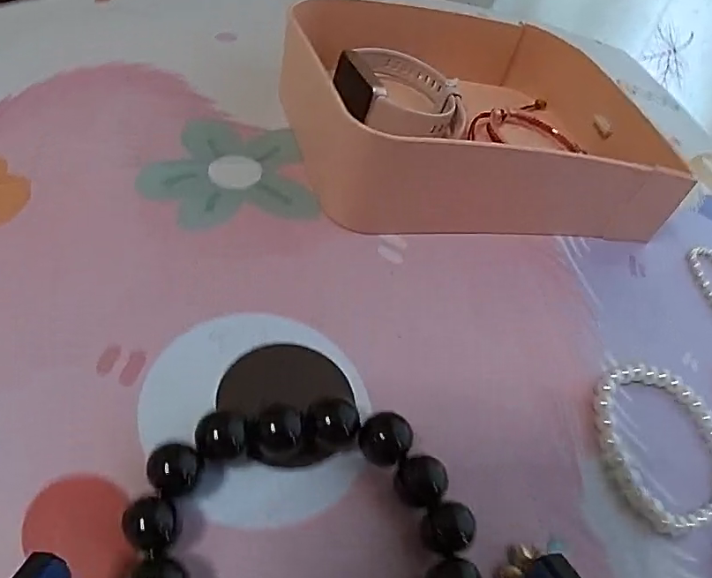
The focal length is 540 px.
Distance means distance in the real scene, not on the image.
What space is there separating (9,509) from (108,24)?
293 mm

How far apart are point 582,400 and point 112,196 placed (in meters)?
0.193

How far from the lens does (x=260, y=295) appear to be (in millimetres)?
179

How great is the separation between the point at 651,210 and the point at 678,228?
6.8cm

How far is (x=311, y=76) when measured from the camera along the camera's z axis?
203mm

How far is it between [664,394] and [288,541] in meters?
0.166

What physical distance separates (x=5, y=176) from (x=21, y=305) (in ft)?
0.242

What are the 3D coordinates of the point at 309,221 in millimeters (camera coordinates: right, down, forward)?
(-17, -26, 206)

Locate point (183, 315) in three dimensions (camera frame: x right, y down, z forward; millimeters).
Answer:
(-55, 7, 168)

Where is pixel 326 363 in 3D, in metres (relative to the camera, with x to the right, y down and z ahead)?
(-0.009, 0.023, 0.169)

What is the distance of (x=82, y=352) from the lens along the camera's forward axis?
151 mm

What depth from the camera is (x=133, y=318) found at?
163 millimetres

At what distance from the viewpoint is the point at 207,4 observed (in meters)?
0.323

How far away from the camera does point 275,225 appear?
201 millimetres

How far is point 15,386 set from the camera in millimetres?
139

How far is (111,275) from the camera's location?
0.562 ft

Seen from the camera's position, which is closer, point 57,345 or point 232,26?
point 57,345

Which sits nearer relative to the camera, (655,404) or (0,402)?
(0,402)

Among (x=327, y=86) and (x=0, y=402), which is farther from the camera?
(x=327, y=86)

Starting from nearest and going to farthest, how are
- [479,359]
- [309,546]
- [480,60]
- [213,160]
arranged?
1. [309,546]
2. [479,359]
3. [213,160]
4. [480,60]

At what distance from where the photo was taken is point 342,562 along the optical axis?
0.430ft

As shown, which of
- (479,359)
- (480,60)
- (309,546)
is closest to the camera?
(309,546)

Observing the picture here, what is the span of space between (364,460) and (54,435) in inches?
3.58
